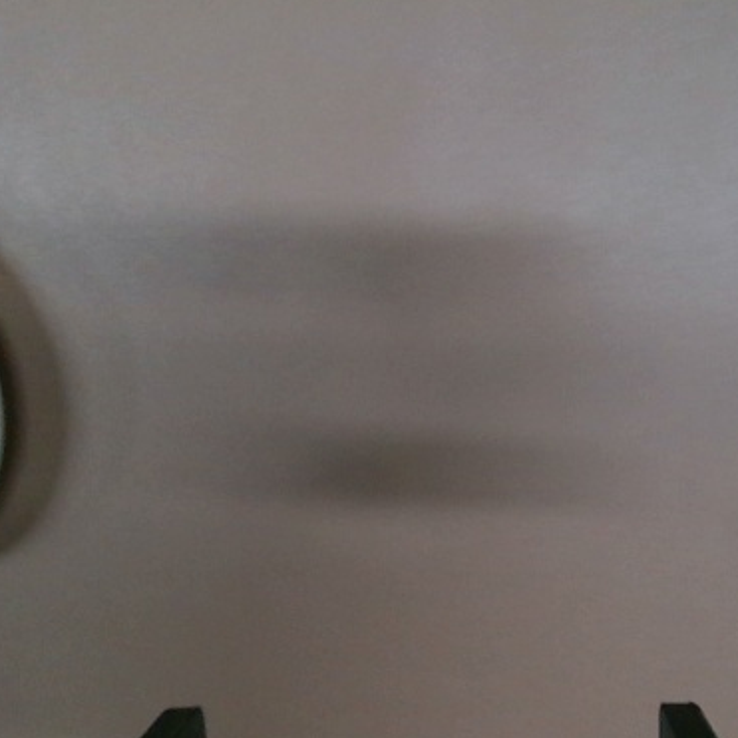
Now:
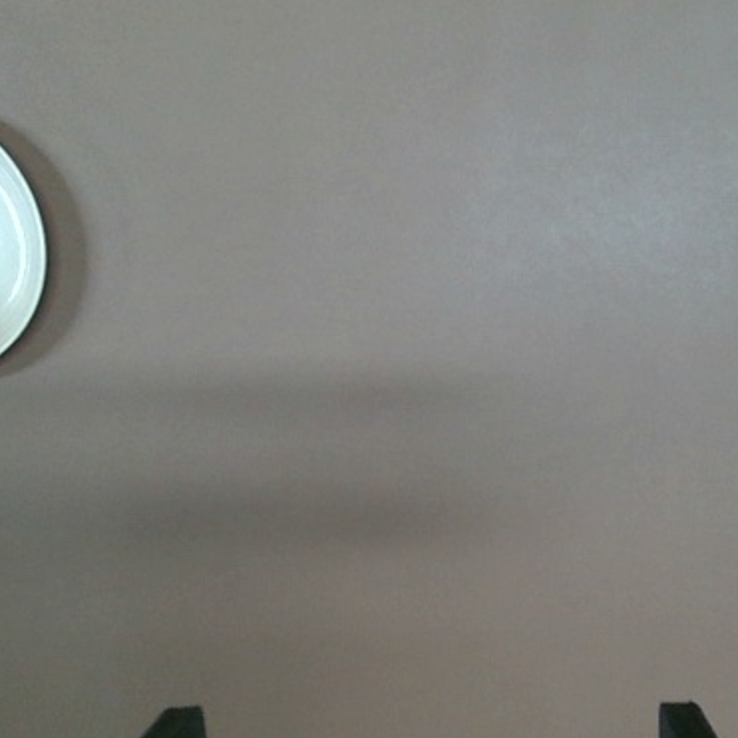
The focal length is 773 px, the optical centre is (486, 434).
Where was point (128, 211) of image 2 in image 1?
[133, 358]
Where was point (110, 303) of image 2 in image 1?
[106, 490]
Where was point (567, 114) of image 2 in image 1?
out of view
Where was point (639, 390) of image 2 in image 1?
out of view
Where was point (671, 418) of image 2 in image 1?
out of view
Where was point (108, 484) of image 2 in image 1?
[105, 734]
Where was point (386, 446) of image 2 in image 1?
[515, 728]
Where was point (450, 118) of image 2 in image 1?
[669, 238]
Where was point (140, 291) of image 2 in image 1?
[150, 477]
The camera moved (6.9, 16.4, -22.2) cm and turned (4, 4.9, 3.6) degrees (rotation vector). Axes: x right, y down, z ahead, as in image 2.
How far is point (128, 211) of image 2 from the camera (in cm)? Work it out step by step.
Match in image 1: (133, 358)
Lens distortion: small
With the camera's turn undone = (133, 358) rotated by (-4, -4.9, -3.6) degrees = (48, 435)
Disparity in y = 435 − 211 = 224 px
Pixels from centre = 435 − 434 = 1 px
Depth = (focal length × move down − pixels from centre × move ahead) ÷ disparity = (773 × 16.4 − 1 × (-22.2)) ÷ 224 = (12677.2 − (-22.2)) ÷ 224 = 12699.4 ÷ 224 = 56.7 cm
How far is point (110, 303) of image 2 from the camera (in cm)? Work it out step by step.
Match in image 1: (106, 490)
Lens distortion: small
With the camera's turn undone = (106, 490) rotated by (-4, -4.9, -3.6) degrees = (23, 576)
Disparity in y = 576 − 303 = 273 px
Pixels from centre = 576 − 434 = 142 px
Depth = (focal length × move down − pixels from centre × move ahead) ÷ disparity = (773 × 16.4 − 142 × (-22.2)) ÷ 273 = (12677.2 − (-3152.4)) ÷ 273 = 15829.6 ÷ 273 = 58.0 cm
